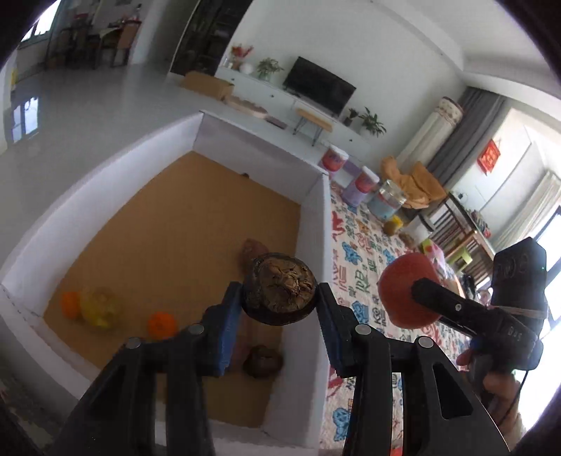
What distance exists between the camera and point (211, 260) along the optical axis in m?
0.300

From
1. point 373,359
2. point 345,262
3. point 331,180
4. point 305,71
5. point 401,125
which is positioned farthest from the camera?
point 401,125

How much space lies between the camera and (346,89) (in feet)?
7.620

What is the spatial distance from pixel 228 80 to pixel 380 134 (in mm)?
2248

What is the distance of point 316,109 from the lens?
2.471 meters

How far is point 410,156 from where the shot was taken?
7.990 feet

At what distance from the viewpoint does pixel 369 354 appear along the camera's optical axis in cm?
6.3

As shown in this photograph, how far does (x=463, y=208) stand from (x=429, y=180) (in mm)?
555

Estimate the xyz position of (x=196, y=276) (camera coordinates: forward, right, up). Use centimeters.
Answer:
(27.2, -10.9, -6.0)

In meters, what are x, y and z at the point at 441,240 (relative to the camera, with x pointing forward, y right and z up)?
(1.957, 1.877, -0.100)

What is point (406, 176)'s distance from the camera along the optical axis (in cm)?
221.3

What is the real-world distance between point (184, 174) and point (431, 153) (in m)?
3.113

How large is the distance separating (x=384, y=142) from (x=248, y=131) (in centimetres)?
296.7

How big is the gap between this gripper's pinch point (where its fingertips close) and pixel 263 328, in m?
0.167

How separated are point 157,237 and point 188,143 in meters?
0.239

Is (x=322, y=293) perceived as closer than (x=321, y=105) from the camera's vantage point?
Yes

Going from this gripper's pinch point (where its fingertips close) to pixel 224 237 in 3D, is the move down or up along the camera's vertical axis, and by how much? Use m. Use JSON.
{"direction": "up", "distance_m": 0.026}

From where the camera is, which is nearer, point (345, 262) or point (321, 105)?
point (345, 262)

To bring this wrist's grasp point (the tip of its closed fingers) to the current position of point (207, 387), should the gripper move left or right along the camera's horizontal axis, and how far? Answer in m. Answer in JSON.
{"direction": "left", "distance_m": 0.078}

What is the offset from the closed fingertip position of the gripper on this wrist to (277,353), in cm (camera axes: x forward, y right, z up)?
(10.3, 0.0, -11.3)

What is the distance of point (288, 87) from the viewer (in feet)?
8.016

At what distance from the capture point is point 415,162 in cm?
229.1

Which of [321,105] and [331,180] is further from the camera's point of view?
[321,105]

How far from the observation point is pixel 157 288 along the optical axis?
23.3 centimetres

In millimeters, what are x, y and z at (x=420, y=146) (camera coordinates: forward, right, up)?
(2308, 1931, 1157)

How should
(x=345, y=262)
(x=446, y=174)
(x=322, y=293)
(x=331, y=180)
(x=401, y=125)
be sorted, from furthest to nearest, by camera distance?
1. (x=401, y=125)
2. (x=446, y=174)
3. (x=331, y=180)
4. (x=345, y=262)
5. (x=322, y=293)

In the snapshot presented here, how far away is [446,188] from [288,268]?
2.942m
